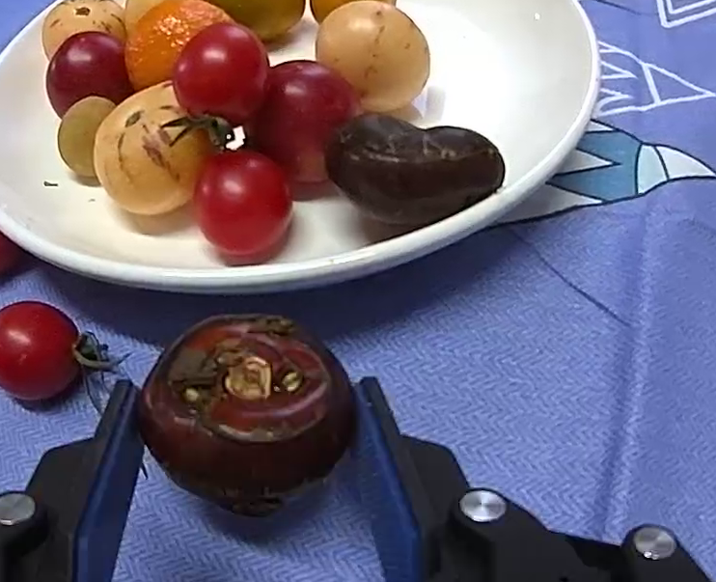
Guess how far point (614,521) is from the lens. Approximately 12.3 centimeters.
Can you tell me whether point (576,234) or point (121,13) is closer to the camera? Point (576,234).
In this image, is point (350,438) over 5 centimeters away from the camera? Yes.
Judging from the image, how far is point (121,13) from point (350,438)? Approximately 21.9 centimeters.
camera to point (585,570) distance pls Approximately 7.5 centimeters.
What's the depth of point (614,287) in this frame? Approximately 16.8 centimeters.
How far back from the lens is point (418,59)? Approximately 19.2 centimeters.
